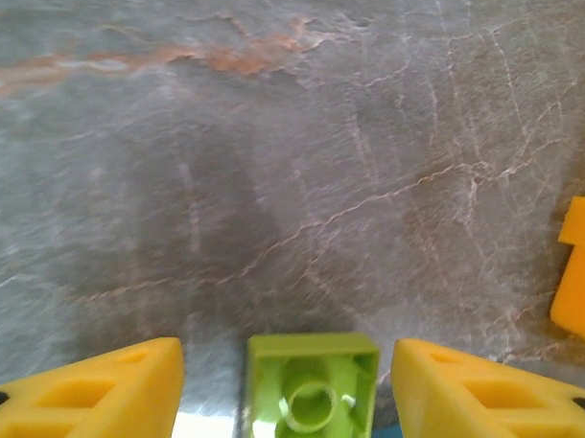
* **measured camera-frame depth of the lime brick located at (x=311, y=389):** 9.3cm.
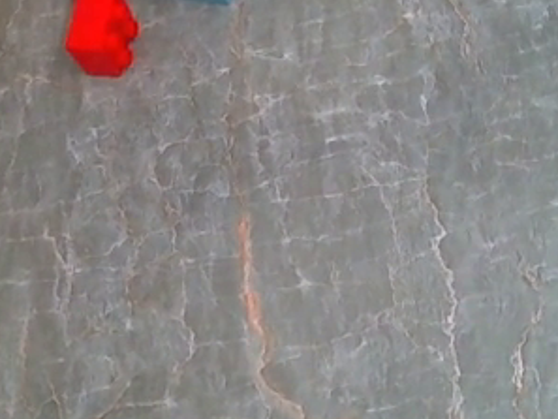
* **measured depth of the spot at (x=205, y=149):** 35.3cm.
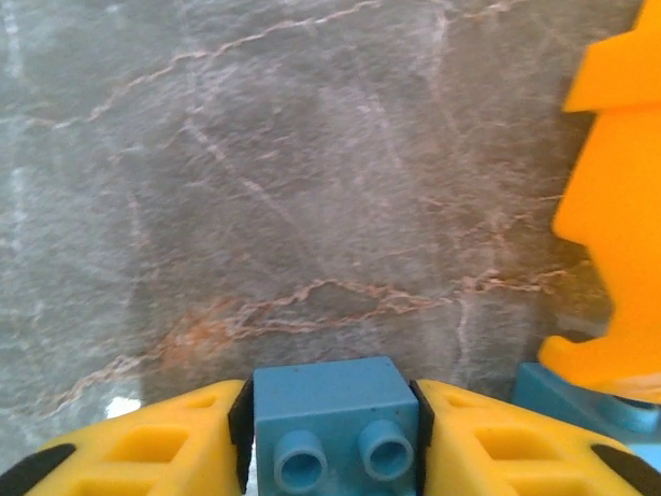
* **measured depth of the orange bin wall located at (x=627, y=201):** 7.3cm.
